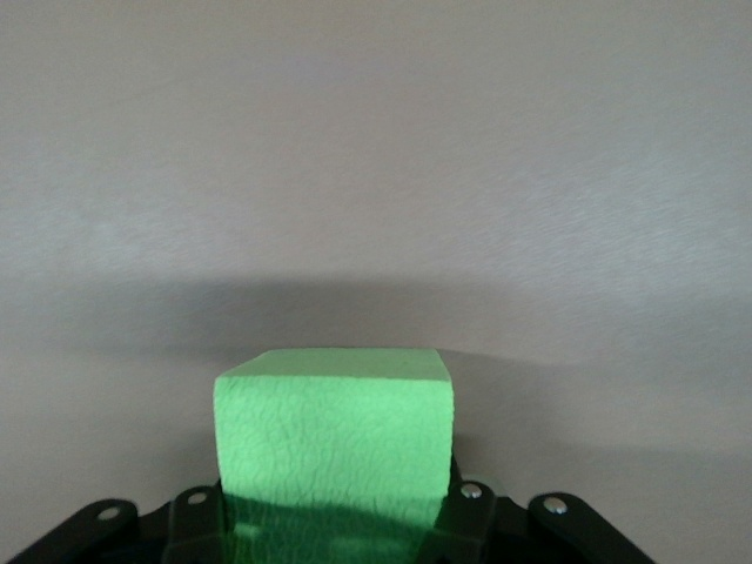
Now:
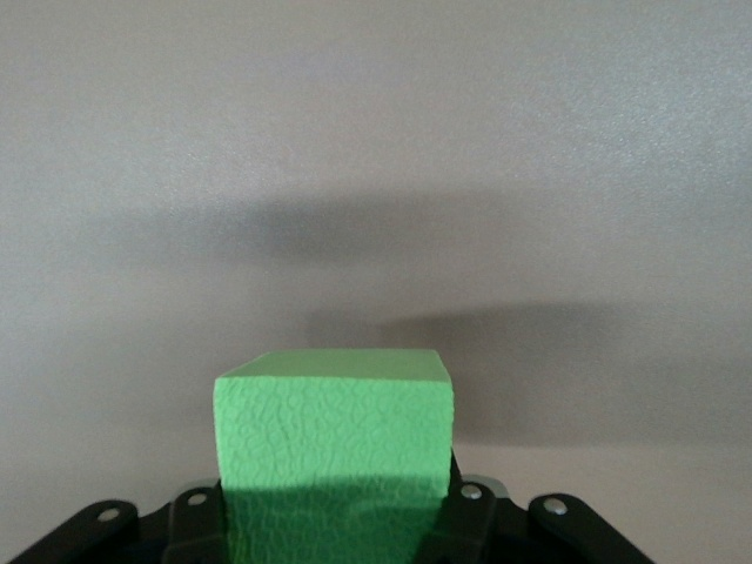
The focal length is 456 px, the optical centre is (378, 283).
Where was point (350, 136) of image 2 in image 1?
[153, 187]
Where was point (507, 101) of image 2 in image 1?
[313, 171]
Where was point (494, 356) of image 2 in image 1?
hidden
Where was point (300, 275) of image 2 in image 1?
[79, 333]
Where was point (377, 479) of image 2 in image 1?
moved
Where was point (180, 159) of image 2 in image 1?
out of view
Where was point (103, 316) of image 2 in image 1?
out of view
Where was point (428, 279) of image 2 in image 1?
[217, 352]
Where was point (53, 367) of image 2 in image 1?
out of view
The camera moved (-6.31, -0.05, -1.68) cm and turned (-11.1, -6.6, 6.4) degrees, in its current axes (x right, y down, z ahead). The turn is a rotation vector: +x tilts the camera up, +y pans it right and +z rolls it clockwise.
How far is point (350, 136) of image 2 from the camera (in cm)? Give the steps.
Match in image 1: (153, 187)
Lens distortion: small
Without the rotation = (153, 187) rotated by (11.1, 6.6, -6.4) degrees = (191, 121)
Disparity in x = 191 - 350 = -159 px
Pixels from centre = 191 - 378 = -187 px
Depth = (focal length * move right - pixels from centre * move ahead) / disparity = (456 * (-6.31) - (-187) * (-1.68)) / (-159) = (-2877.36 - 314.16) / (-159) = -3191.52 / (-159) = 20.1 cm
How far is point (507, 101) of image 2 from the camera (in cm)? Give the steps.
Match in image 1: (313, 171)
Lens distortion: small
Without the rotation = (313, 171) rotated by (11.1, 6.6, -6.4) degrees = (346, 79)
Disparity in x = 346 - 507 = -161 px
Pixels from centre = 346 - 378 = -32 px
Depth = (focal length * move right - pixels from centre * move ahead) / disparity = (456 * (-6.31) - (-32) * (-1.68)) / (-161) = (-2877.36 - 53.76) / (-161) = -2931.12 / (-161) = 18.2 cm
